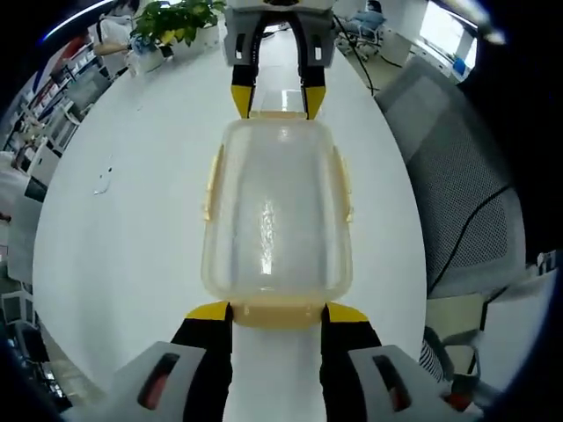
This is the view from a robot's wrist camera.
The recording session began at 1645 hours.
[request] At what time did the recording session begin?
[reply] The recording session began at 1645 hours.
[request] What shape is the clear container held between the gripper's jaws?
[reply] Rectangular with rounded corners
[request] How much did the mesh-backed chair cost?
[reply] Can't tell from the photo
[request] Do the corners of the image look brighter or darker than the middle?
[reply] Darker
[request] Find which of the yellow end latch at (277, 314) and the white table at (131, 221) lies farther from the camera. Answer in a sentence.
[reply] Of the yellow end latch at (277, 314) and the white table at (131, 221), the one farther from the camera is the white table.
